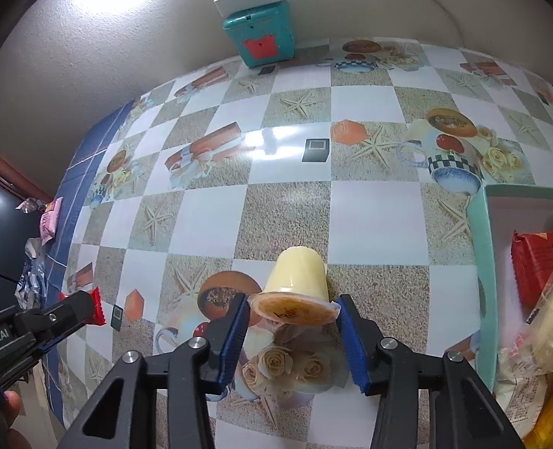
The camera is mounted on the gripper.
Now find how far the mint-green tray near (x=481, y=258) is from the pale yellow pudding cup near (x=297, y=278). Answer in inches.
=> 4.5 inches
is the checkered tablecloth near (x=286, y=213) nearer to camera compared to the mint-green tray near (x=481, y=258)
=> No
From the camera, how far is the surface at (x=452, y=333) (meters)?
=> 0.099 meters
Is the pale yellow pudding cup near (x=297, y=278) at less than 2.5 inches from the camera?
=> No
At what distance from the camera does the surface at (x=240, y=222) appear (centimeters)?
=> 17.4 centimeters
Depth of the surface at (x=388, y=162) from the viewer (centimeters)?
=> 15.7 centimeters
